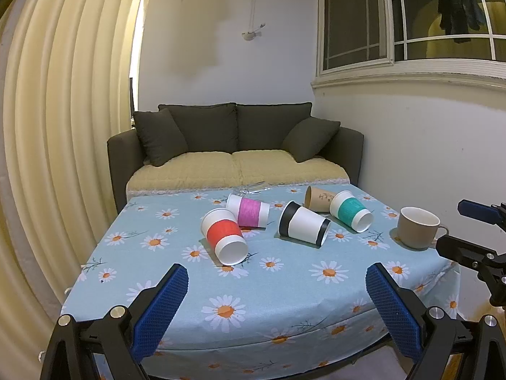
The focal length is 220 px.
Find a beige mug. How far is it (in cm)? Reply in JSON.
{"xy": [418, 225], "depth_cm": 38.9}
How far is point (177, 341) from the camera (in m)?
0.239
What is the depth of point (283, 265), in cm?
37.6
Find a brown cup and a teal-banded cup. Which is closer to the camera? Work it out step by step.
Brown cup: pixel (318, 199), depth ~ 54.8 cm
Teal-banded cup: pixel (346, 207), depth ~ 49.7 cm
Comparison: 49.7 < 54.8
Answer: teal-banded cup
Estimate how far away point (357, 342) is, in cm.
38.4
